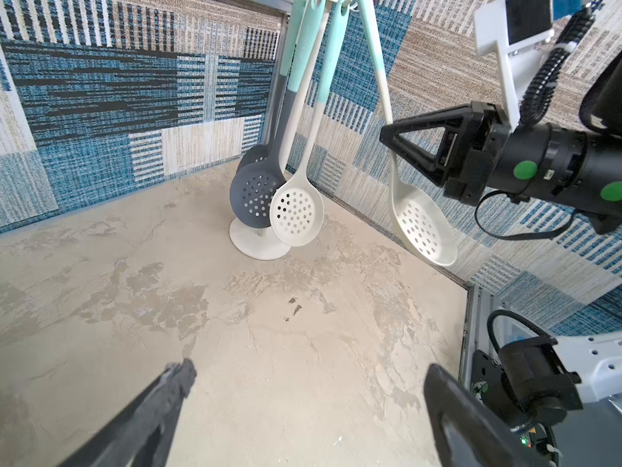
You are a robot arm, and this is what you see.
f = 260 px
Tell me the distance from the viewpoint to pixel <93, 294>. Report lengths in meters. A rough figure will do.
around 0.38 meters

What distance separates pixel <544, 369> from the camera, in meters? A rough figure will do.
around 0.36 meters

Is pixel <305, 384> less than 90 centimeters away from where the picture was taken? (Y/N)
Y

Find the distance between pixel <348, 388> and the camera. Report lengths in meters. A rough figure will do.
around 0.40 meters

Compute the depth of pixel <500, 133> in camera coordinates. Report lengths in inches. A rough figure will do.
around 8 inches

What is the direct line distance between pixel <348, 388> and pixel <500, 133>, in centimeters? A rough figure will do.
around 36 centimeters

